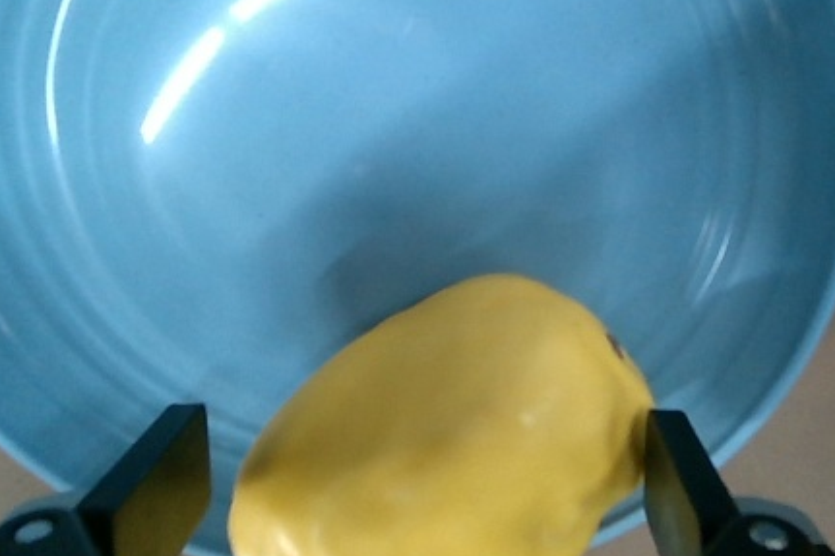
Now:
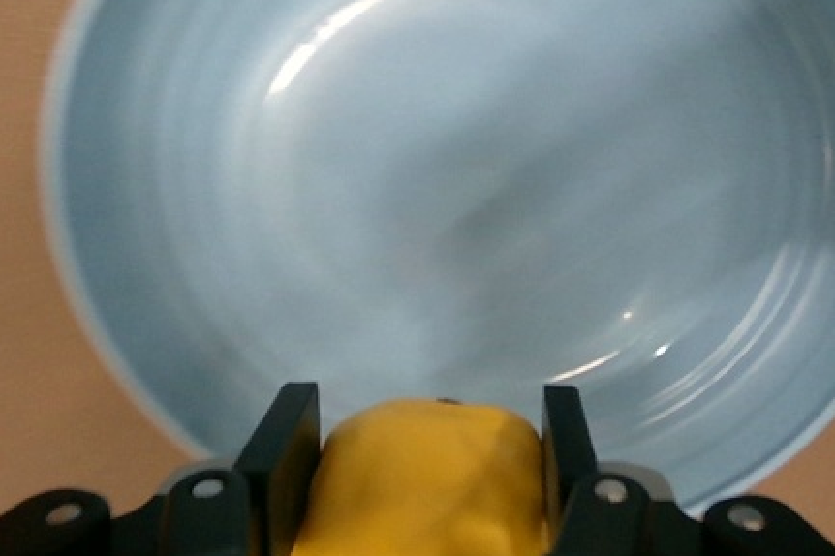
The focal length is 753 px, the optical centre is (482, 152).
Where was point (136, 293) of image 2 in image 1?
out of view
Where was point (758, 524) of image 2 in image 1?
on the gripper
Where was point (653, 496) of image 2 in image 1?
on the gripper
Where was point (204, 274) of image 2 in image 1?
[65, 303]
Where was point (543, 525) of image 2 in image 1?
on the gripper
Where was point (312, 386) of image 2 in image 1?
on the gripper
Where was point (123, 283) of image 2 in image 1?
out of view
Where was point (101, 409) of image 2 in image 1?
out of view
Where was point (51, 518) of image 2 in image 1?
on the gripper
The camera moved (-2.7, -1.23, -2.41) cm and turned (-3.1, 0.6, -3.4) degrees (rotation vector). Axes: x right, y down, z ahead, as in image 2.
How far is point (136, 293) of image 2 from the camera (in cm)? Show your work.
In image 1: out of view, so can't triangulate
Depth by eye ≈ 19.2 cm
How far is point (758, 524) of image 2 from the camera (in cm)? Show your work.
In image 1: it moves with the camera, so can't triangulate
Depth by eye ≈ 10.4 cm
